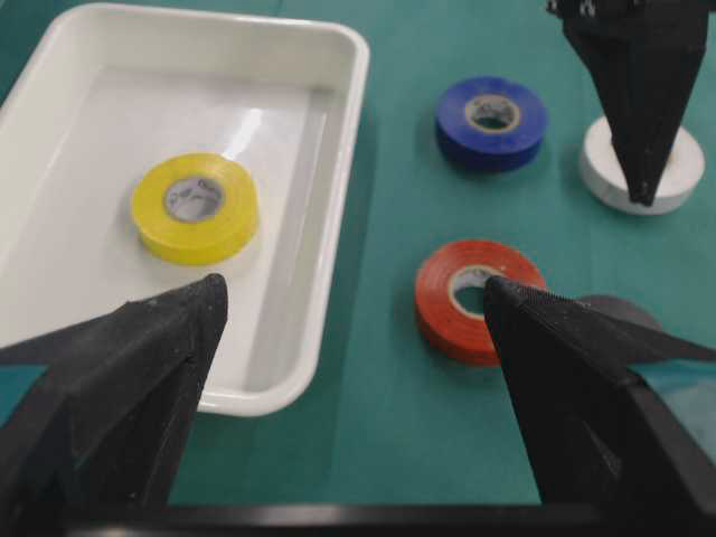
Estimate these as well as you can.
The camera is separated from point column 480, row 208 by 45.8 cm.
Looking through the camera, point column 342, row 314 is about 41.1 cm away.
The yellow roll seen at column 241, row 201 has a depth from the camera of 42.7 cm.
In this image, the depth of point column 512, row 489 is roughly 35.5 cm.
The distance between the lens and point column 554, row 101 is 51.5 cm.
Looking through the camera, the case seen at column 91, row 147 is about 48.5 cm away.
Point column 157, row 304 appears at a camera distance of 13.4 cm.
From the lens, point column 90, row 253 is about 43.3 cm away.
